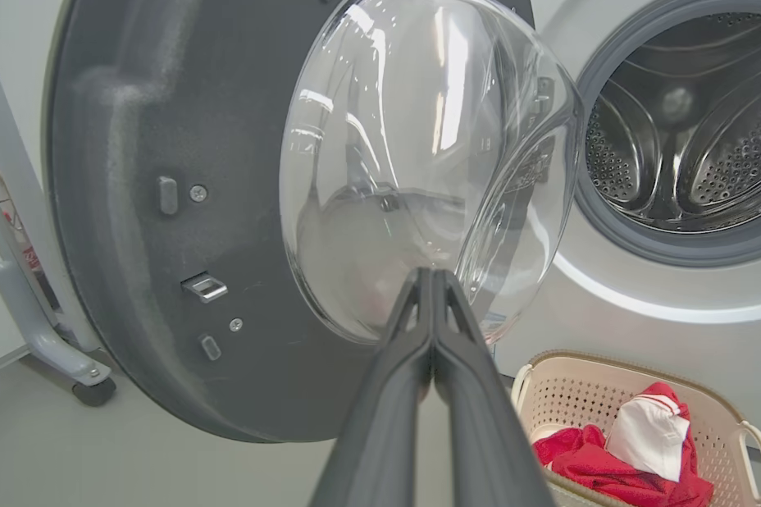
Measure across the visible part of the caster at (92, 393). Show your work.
Actual size: about 7.3 cm
Endpoints: (75, 397), (116, 389)
Size in the image = sqrt((116 - 75)^2 + (397 - 389)^2) = 42 px
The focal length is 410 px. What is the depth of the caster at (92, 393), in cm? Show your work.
Depth = focal length * actual size / size in the image = 410 * 7.3 / 42 = 71.3 cm
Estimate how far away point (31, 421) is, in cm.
65.0
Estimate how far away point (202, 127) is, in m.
0.17
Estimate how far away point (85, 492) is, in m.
0.53
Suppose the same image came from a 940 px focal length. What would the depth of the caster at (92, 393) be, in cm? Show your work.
Depth = focal length * actual size / size in the image = 940 * 7.3 / 42 = 163.4 cm
